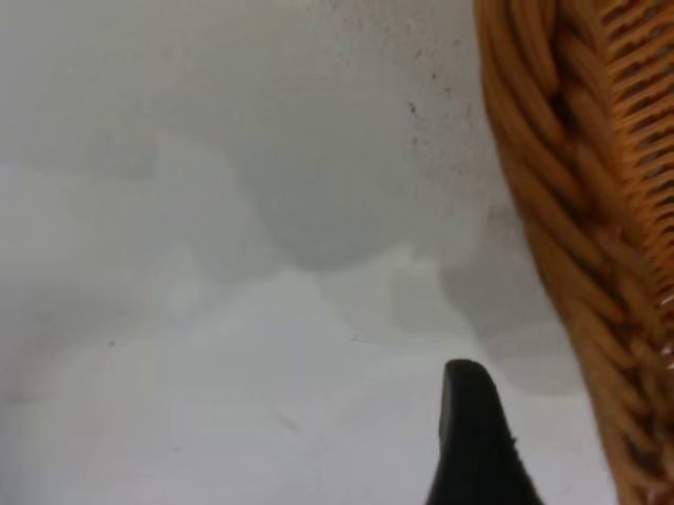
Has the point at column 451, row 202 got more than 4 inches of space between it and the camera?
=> Yes
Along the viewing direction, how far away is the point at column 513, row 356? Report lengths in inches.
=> 9.0
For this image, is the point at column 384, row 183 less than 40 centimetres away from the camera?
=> Yes
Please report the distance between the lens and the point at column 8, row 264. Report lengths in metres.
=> 0.178
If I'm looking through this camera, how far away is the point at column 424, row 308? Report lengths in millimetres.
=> 212
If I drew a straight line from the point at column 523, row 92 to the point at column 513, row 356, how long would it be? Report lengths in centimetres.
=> 9.7
